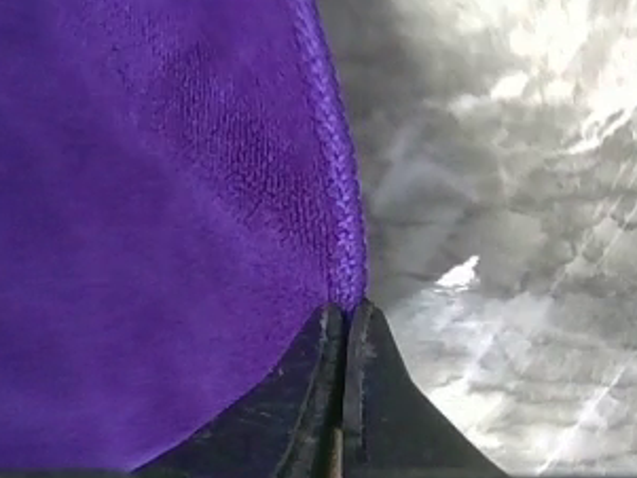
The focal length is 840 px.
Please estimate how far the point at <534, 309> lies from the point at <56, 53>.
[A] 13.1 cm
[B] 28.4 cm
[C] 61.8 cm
[A] 13.1 cm
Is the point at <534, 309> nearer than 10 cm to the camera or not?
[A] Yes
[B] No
[B] No
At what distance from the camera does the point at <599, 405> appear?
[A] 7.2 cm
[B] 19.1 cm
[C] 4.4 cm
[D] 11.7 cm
[B] 19.1 cm
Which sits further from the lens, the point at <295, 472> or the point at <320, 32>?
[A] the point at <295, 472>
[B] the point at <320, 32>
[B] the point at <320, 32>
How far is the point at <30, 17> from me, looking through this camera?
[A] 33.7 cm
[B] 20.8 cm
[B] 20.8 cm
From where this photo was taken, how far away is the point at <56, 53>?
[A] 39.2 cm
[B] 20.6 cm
[B] 20.6 cm
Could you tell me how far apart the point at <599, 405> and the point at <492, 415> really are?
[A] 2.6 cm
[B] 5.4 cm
[A] 2.6 cm
